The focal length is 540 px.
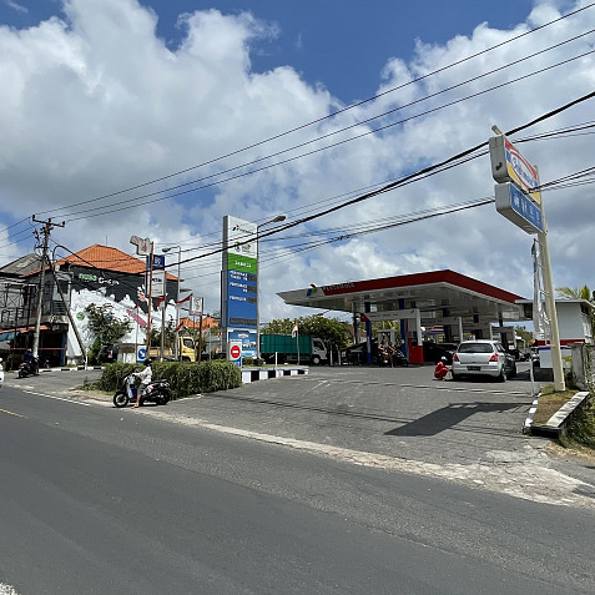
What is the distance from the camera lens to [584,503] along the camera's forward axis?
6710mm

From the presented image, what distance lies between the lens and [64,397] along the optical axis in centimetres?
1939

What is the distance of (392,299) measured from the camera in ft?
125

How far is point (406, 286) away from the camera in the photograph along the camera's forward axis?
31.7 metres

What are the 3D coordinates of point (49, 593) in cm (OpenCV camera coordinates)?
(-173, 206, 374)

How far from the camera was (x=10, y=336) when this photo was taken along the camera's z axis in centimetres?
4210

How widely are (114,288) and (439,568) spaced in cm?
4034

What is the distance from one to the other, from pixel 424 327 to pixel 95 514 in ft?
127

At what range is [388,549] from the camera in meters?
4.75

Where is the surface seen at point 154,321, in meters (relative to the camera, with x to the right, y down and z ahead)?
(-10.94, 1.81, 40.23)

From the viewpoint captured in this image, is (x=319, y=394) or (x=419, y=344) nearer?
(x=319, y=394)

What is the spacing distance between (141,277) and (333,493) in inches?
1563

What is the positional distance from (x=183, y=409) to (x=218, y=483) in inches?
356

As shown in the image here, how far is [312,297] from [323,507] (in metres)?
31.3

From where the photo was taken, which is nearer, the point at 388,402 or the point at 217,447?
the point at 217,447

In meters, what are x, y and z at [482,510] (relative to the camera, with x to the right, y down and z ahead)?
(1.99, 2.30, 6.06)

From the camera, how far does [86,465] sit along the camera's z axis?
7.52 metres

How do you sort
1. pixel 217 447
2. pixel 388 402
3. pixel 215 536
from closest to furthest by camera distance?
pixel 215 536 < pixel 217 447 < pixel 388 402

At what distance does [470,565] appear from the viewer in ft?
14.7

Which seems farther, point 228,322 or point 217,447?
point 228,322

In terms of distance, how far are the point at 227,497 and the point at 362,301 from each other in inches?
1290

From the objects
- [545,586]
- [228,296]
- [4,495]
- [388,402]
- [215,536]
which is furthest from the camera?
[228,296]

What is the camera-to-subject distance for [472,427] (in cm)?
1122
